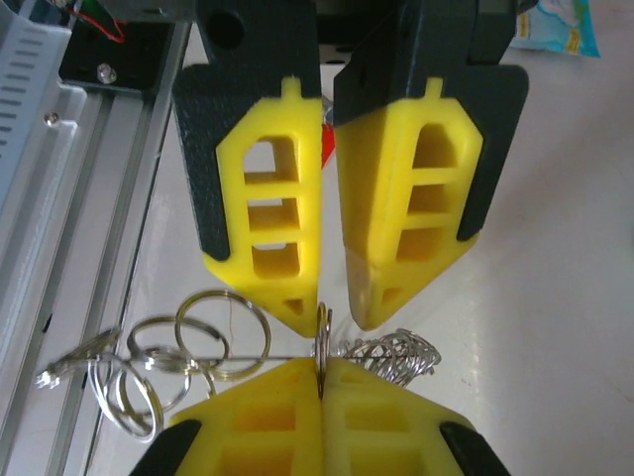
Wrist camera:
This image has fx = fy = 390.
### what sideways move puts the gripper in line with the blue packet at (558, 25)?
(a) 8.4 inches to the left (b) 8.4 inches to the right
(b)

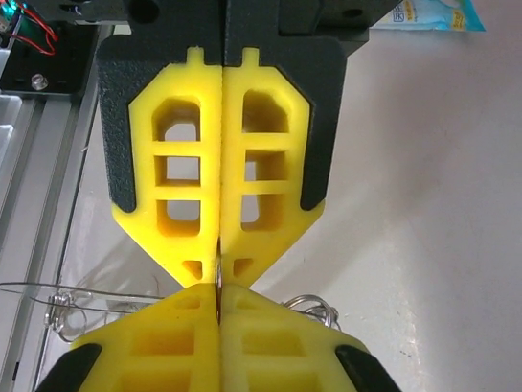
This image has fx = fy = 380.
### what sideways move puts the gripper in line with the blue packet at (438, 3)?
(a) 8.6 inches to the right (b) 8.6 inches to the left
(a)

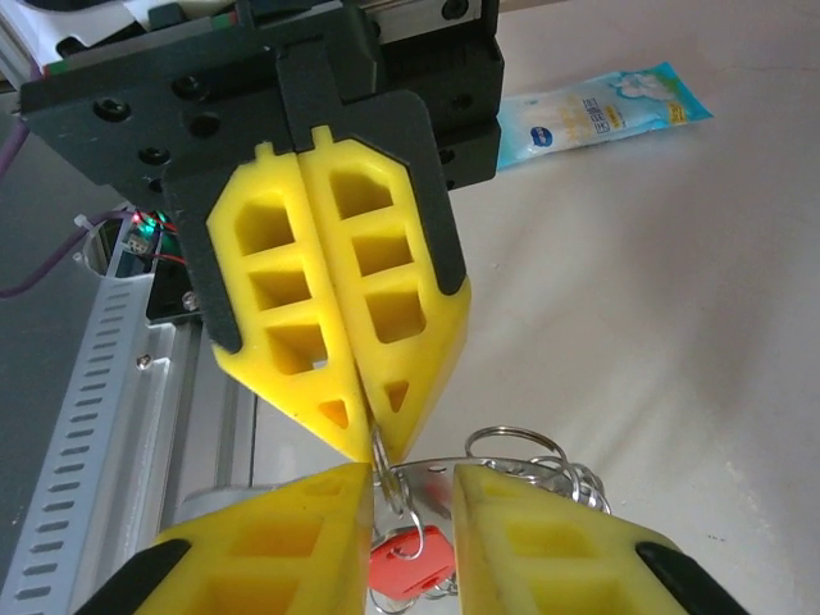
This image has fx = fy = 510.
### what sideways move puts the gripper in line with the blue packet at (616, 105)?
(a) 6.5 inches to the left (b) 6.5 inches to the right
(b)

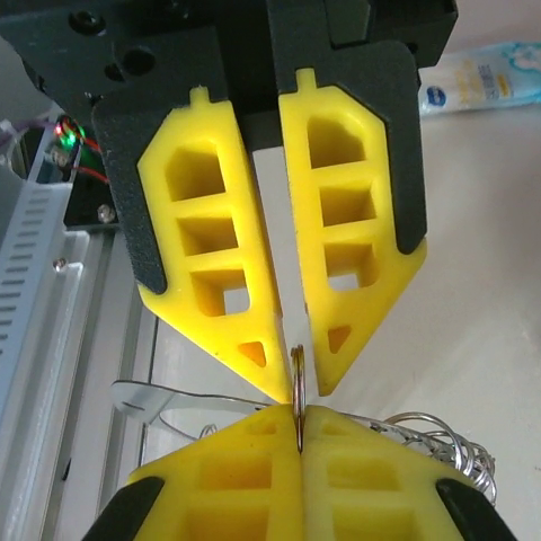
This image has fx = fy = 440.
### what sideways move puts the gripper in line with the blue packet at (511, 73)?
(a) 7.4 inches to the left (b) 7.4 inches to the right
(b)

